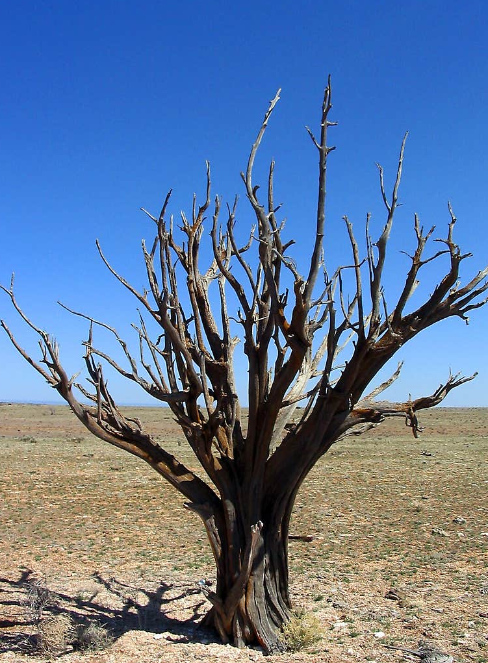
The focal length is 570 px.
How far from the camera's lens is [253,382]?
5.73m

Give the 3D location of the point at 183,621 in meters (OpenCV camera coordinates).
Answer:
(-0.69, 3.32, 6.41)

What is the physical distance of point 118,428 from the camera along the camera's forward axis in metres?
5.82

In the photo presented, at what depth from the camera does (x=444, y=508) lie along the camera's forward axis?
13.0 meters

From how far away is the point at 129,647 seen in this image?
5.44 m

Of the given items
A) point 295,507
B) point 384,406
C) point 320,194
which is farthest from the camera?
point 295,507

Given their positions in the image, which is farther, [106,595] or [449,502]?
[449,502]

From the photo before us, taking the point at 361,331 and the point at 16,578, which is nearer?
the point at 361,331

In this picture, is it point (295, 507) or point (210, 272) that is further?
point (295, 507)

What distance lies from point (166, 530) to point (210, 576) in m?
3.21

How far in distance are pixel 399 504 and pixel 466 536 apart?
3.01m

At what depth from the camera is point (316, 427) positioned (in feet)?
18.2

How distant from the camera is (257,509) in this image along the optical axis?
18.6ft

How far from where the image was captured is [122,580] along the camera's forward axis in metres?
7.99

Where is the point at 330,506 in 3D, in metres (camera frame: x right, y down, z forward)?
(2.06, 4.16, 13.50)

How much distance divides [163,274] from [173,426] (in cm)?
4274

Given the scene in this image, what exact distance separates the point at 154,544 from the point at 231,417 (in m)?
5.29

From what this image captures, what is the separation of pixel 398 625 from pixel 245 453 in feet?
8.84

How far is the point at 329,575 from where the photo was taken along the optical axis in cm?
835

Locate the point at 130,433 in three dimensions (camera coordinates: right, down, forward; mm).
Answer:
(-1164, 1044, 5796)

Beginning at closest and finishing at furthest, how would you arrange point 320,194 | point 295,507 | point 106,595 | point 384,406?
point 320,194 < point 384,406 < point 106,595 < point 295,507

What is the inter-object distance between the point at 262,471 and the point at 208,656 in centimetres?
177

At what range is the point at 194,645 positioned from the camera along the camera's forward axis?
5524 millimetres
